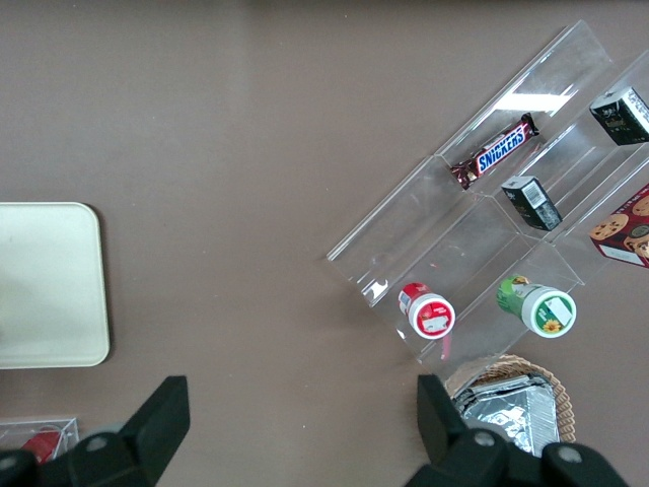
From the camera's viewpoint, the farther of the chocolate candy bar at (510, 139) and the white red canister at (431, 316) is the chocolate candy bar.
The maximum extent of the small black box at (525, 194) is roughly 8.1 centimetres.
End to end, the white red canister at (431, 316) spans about 7.7 centimetres.
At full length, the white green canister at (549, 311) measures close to 8.8 centimetres.
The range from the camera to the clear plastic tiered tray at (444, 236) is 62.6 centimetres.
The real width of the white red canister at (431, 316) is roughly 4.6 centimetres.
